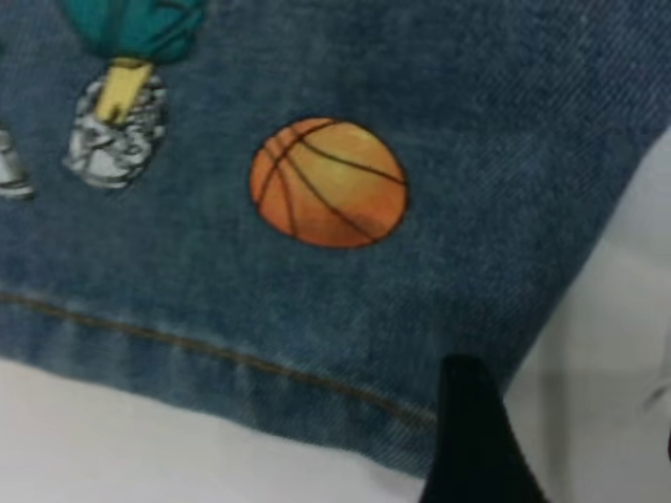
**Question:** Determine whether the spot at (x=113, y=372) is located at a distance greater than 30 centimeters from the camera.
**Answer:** no

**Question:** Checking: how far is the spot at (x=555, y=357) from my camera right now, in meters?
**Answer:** about 0.125 meters

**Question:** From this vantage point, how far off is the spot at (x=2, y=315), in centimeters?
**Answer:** about 14.2 centimeters

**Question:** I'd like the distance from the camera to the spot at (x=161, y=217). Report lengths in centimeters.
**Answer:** about 12.9 centimeters

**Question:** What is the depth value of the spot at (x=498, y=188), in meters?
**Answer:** about 0.115 meters

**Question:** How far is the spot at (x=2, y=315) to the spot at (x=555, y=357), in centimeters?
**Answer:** about 11.7 centimeters

